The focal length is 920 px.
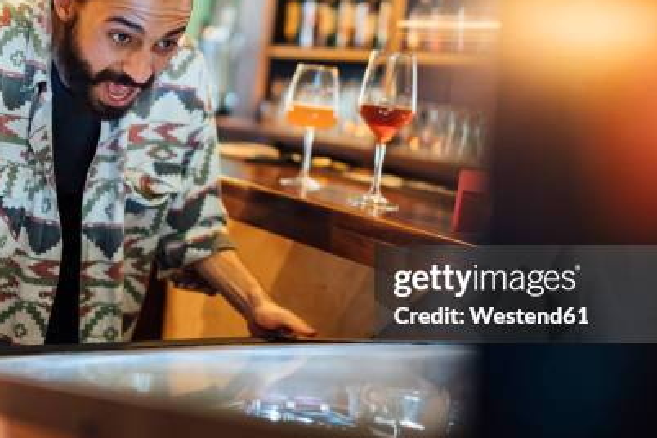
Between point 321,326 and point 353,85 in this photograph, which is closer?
point 321,326

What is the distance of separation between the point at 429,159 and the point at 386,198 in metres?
0.84

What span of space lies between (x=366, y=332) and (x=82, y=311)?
1.48 feet

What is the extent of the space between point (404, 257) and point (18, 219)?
53 centimetres

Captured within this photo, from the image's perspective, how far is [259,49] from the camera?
14.4ft

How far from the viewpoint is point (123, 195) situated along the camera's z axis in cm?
132

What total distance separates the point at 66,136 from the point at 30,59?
12 centimetres

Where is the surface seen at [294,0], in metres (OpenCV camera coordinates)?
(-0.16, -1.03, 4.32)

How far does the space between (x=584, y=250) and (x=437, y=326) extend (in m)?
0.21

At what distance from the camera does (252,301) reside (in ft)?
4.08

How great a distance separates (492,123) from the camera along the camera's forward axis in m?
0.47

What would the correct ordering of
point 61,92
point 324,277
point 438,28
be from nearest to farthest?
point 61,92, point 324,277, point 438,28

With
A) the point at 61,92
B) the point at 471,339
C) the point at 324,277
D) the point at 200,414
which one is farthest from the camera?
the point at 324,277

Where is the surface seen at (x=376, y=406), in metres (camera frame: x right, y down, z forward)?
(0.04, 0.15, 0.74)

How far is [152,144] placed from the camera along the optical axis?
1365 millimetres

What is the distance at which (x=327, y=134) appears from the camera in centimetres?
322

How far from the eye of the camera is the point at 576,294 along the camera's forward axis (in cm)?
52

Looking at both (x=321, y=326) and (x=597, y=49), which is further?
(x=321, y=326)

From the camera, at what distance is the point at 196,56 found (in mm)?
1416

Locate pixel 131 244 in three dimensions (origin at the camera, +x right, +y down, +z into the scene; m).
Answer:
(-0.30, 0.04, 1.40)

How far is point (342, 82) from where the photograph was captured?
12.9 feet

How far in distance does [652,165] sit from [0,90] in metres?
0.97
